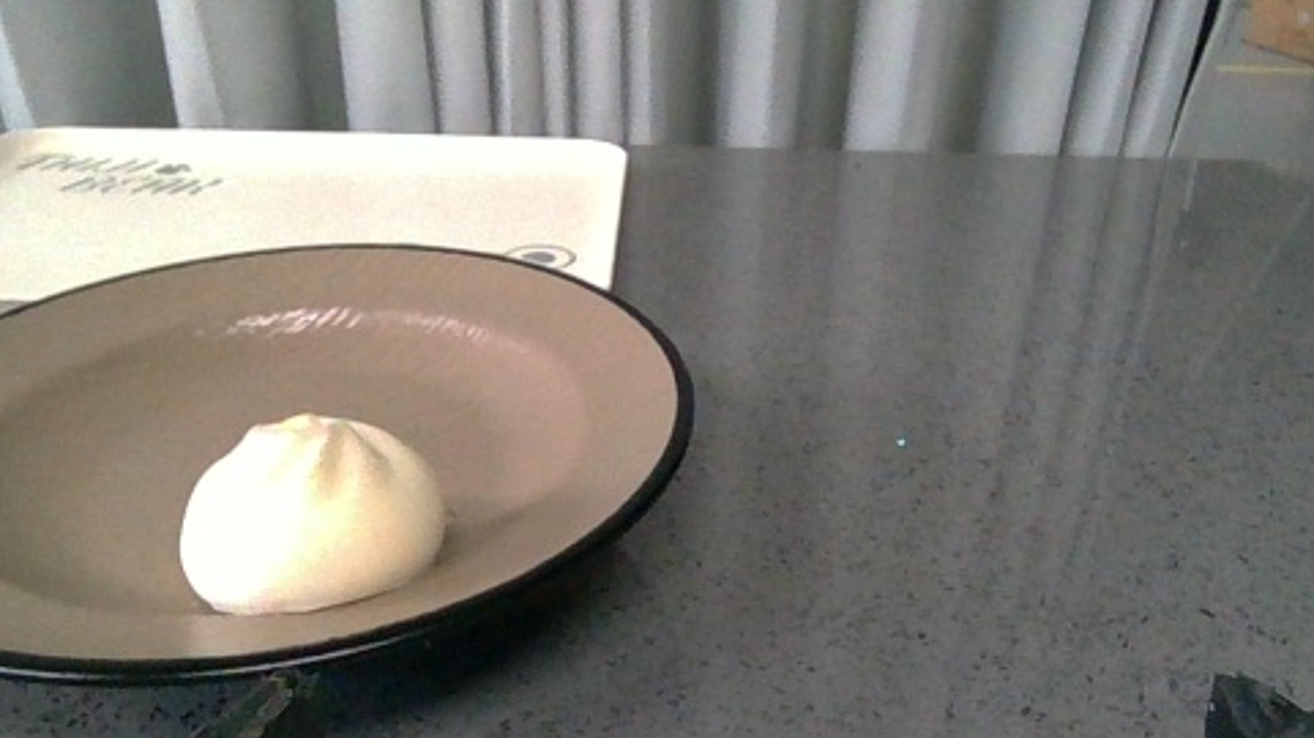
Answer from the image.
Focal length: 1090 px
Operator: How far into the scene is the cream-white lettered tray, counting from the camera in centimeters?
Robot: 58 cm
Operator: I'm curious how wide the small cream-white bun is. Give it in centimeters.
Robot: 6 cm
Operator: Depth estimate for the small cream-white bun, please. Give it in centimeters.
Robot: 23 cm
